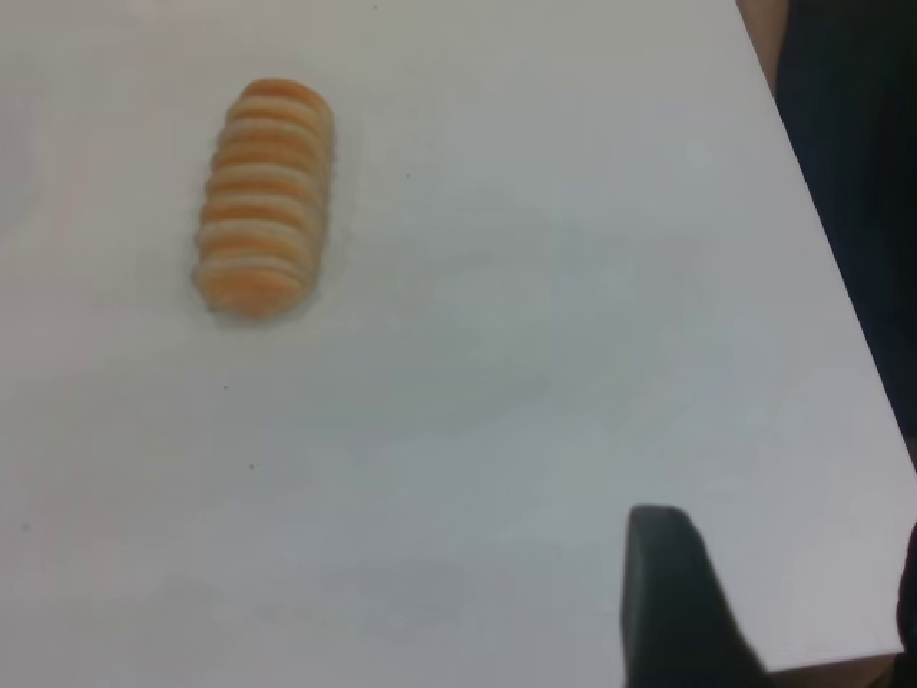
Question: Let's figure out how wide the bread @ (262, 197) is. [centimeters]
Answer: 6.4 centimeters

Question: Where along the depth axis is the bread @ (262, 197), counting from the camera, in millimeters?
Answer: 448 millimeters

